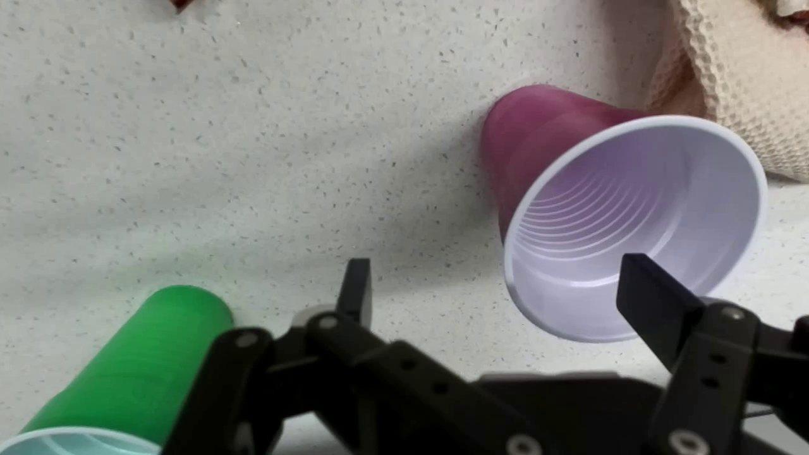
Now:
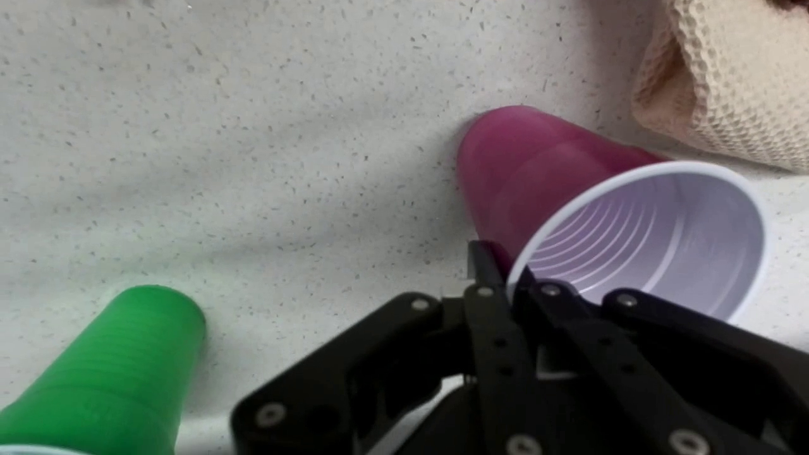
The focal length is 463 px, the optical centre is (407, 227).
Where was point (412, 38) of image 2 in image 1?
[441, 53]
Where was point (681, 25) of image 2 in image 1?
[692, 42]
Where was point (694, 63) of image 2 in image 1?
[704, 76]
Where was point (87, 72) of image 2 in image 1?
[140, 82]
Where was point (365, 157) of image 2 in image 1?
[393, 163]
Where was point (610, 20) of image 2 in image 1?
[624, 38]
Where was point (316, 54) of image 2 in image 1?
[352, 66]
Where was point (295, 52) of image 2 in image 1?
[332, 65]
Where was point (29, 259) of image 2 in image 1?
[70, 259]
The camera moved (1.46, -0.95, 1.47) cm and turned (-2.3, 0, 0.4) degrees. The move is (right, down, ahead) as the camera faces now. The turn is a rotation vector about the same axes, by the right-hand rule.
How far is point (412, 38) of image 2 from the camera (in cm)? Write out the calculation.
In image 1: (441, 53)
Lens distortion: small
With the camera's turn undone = (441, 53) rotated by (2.3, 0, -0.4) degrees = (440, 31)
Shift in x = 440 − 412 = 28 px
Pixels from centre = 440 − 407 = 33 px
Depth = (focal length × move right − pixels from centre × move ahead) / shift = (463 × 1.46 − 33 × 1.47) / 28 = (675.98 − 48.51) / 28 = 627.47 / 28 = 22.4 cm
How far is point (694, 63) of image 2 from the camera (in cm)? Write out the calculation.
In image 1: (704, 76)
Lens distortion: small
With the camera's turn undone = (704, 76) rotated by (2.3, 0, -0.4) degrees = (707, 53)
Shift in x = 707 − 694 = 13 px
Pixels from centre = 707 − 407 = 300 px
Depth = (focal length × move right − pixels from centre × move ahead) / shift = (463 × 1.46 − 300 × 1.47) / 13 = (675.98 − 441) / 13 = 234.98 / 13 = 18.1 cm
